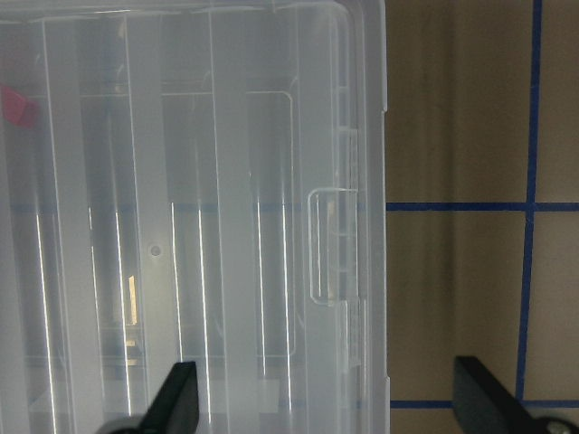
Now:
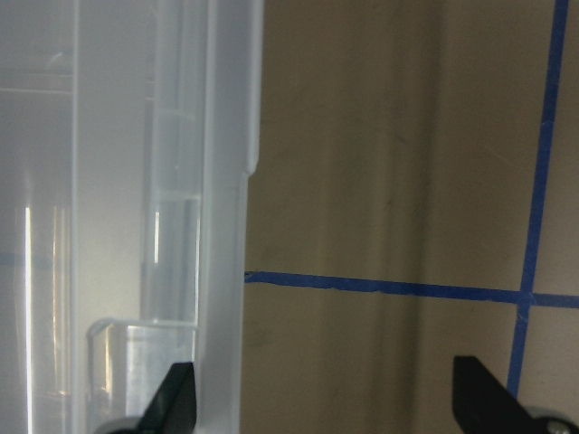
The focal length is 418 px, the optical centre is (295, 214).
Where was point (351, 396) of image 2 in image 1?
[415, 284]
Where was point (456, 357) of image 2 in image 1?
[486, 251]
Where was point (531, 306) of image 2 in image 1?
[535, 212]
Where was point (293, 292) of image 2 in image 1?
hidden
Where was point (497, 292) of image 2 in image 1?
[510, 204]
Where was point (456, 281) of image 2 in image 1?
[481, 199]
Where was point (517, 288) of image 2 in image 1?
[524, 200]
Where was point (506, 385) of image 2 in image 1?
[522, 268]
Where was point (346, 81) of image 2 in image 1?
[396, 69]
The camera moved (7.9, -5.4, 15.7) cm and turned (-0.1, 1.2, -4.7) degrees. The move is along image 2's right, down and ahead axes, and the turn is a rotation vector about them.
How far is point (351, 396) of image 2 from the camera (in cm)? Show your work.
Same point in image 1: (415, 284)
Lens distortion: small
Without the rotation = (415, 284) rotated by (0.1, -1.2, 4.7) degrees = (399, 292)
Disparity in y = 292 − 396 = -104 px
Pixels from centre = 292 − 214 = 78 px
Depth = (focal length × move down − pixels from centre × move ahead) / disparity = (418 × (-5.4) − 78 × 15.7) / (-104) = (-2257.2 − 1224.6) / (-104) = -3481.8 / (-104) = 33.5 cm
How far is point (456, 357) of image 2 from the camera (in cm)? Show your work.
Same point in image 1: (486, 251)
Lens distortion: small
Without the rotation = (486, 251) rotated by (0.1, -1.2, 4.7) degrees = (472, 265)
Disparity in y = 265 − 357 = -92 px
Pixels from centre = 265 − 214 = 51 px
Depth = (focal length × move down − pixels from centre × move ahead) / disparity = (418 × (-5.4) − 51 × 15.7) / (-92) = (-2257.2 − 800.7) / (-92) = -3057.9 / (-92) = 33.2 cm
